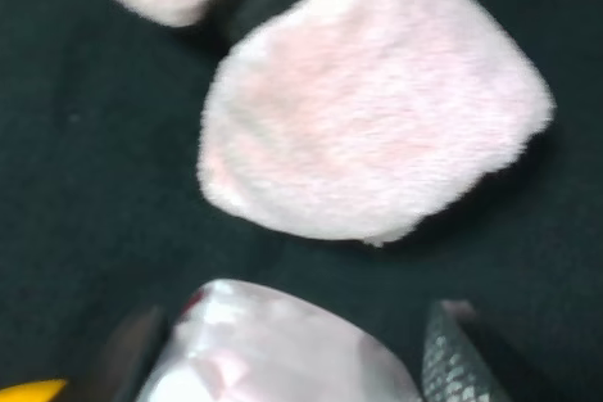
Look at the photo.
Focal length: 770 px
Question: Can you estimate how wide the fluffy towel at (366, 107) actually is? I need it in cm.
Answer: 7.8 centimetres

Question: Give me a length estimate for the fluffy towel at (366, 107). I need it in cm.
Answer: 11.7 centimetres

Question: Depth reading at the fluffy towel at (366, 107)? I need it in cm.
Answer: 23.6 centimetres

